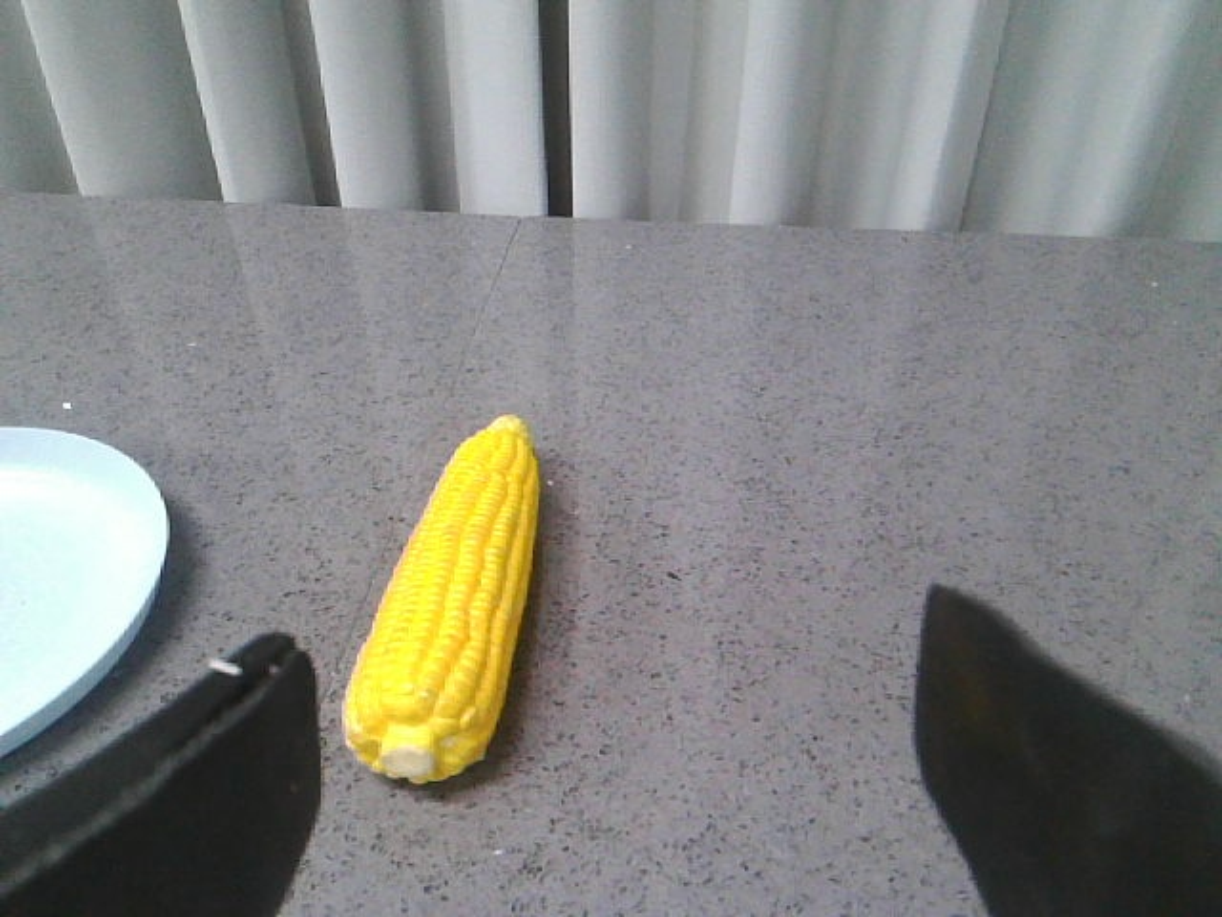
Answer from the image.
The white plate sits 16 inches from the camera.
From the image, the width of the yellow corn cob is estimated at 2 inches.
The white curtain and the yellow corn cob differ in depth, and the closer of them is the yellow corn cob.
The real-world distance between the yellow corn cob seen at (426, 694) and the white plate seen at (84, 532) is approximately 8 inches.
